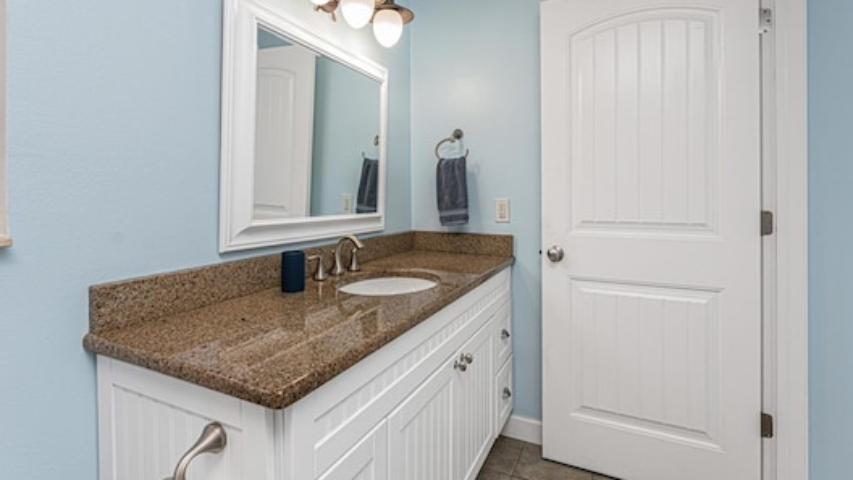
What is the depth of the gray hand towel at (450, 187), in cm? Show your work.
Opposite edges: (449, 158), (454, 226)
Physical size ≈ 32.9 cm
Size in pixels = √((454 - 449)² + (226 - 158)²) = 68 px
Focal length ≈ 430 px
Distance from the camera = focal length × physical size / size in pixels = 430 × 32.9 / 68 = 208.0 cm
